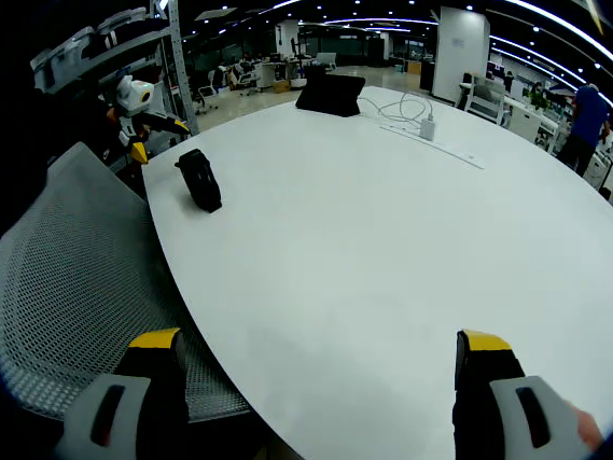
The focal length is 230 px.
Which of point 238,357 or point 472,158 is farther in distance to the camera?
point 472,158

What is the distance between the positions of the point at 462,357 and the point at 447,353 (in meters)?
0.132

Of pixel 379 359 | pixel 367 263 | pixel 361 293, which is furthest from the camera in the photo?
pixel 367 263

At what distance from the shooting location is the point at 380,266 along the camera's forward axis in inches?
10.05

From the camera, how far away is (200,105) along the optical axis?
364.0cm

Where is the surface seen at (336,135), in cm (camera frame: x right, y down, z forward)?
(7.4, -23.7, 53.4)

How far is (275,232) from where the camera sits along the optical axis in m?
0.307

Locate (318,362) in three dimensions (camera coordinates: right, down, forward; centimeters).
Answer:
(1.0, 12.1, 18.4)

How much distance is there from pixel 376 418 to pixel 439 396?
0.204 feet

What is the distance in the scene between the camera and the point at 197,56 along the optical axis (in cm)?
389.3

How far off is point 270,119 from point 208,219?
47.8cm

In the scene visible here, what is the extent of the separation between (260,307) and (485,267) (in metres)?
0.288

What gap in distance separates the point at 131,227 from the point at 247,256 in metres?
0.207

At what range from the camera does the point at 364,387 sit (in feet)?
0.534

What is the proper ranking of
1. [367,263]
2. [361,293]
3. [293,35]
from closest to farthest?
[361,293] < [367,263] < [293,35]

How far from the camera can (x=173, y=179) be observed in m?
0.448

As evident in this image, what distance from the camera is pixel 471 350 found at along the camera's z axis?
0.239ft

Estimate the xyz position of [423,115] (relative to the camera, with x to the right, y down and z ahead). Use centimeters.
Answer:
(42.1, -41.3, 67.4)

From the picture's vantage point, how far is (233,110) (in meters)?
3.405

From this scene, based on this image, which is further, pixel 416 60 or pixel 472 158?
pixel 416 60

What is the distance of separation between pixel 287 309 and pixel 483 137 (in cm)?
81.7

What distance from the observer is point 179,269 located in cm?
26.8
